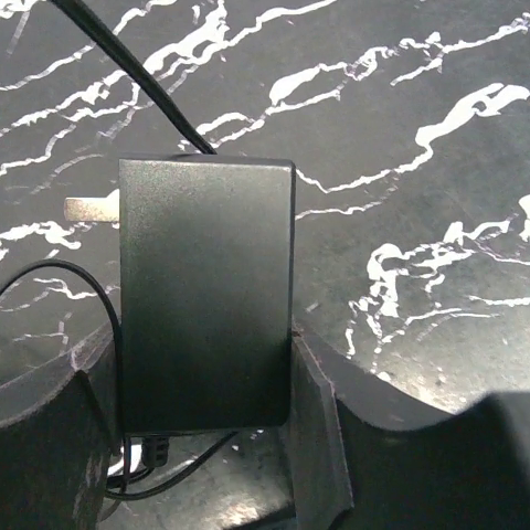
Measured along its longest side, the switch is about 6.9 cm.
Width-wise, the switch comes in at 4.3 cm.
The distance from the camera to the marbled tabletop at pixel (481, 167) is 20.6 cm.
